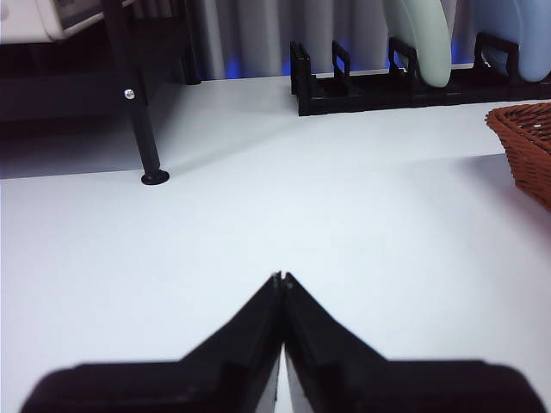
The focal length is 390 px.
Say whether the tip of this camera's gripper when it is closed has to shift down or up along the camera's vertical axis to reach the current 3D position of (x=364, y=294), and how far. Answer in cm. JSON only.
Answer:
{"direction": "down", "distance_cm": 3.3}

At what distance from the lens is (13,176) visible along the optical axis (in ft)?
1.416

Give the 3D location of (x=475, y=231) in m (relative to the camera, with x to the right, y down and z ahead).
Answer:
(0.158, 0.020, 0.321)

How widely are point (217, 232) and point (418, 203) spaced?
0.601ft

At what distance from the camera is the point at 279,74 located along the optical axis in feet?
2.446

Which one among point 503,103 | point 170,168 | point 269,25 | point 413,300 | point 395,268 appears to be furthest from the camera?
point 269,25

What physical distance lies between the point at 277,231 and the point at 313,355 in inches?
9.92

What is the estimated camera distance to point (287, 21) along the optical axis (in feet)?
2.322

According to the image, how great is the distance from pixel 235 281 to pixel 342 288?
0.077 m

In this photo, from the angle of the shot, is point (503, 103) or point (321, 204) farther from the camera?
point (503, 103)

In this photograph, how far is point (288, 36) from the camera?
72.3cm

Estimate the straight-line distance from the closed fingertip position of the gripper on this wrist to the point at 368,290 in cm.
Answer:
15.4

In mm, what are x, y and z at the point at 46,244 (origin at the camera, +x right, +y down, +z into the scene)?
(-197, 31, 328)

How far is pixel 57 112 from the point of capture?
0.364 meters

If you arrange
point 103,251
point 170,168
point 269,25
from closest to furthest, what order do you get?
1. point 103,251
2. point 170,168
3. point 269,25

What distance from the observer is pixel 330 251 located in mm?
307

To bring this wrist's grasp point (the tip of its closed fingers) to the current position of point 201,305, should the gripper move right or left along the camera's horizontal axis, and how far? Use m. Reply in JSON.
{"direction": "left", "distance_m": 0.054}

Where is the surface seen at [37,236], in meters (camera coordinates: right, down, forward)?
(-0.211, 0.025, 0.339)

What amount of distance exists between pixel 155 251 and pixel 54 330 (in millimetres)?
88

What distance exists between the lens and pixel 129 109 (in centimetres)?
36.1

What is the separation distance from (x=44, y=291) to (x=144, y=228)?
0.089 metres

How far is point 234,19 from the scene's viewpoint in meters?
0.703

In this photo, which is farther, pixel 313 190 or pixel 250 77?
pixel 250 77

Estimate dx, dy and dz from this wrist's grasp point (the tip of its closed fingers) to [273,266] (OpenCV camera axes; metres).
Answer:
(-0.006, 0.018, 0.163)

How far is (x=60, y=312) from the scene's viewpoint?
265 millimetres

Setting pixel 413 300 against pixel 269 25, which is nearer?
pixel 413 300

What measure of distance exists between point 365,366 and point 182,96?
651mm
